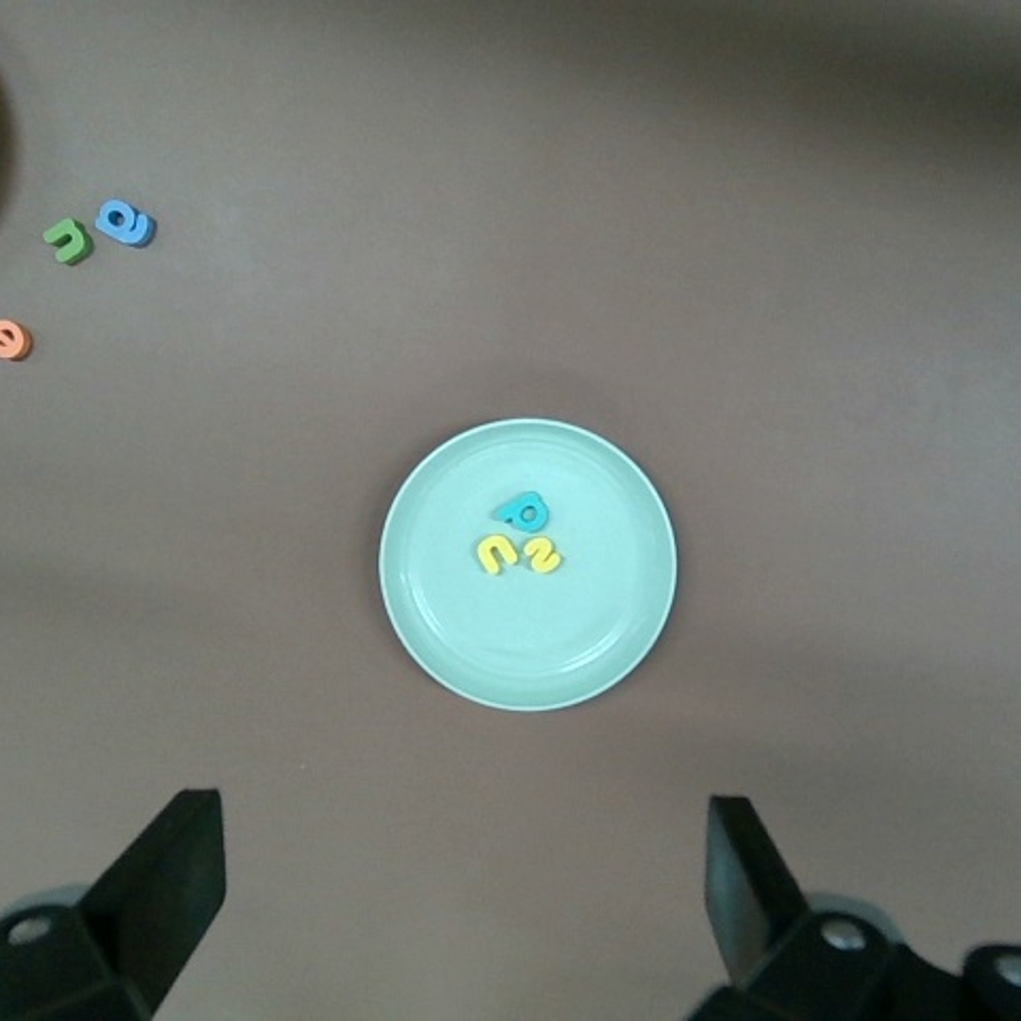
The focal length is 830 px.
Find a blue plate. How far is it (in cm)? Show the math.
Location: (528, 637)
Opposite edges: (381, 564), (675, 564)
Apparent size = 675 - 381 = 294 px
Actual size ~ 19.7 cm
Distance = focal length * actual size / apparent size = 830 * 19.7 / 294 = 55.6 cm
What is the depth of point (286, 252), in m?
0.554
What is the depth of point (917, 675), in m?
0.575
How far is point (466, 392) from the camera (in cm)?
56.2
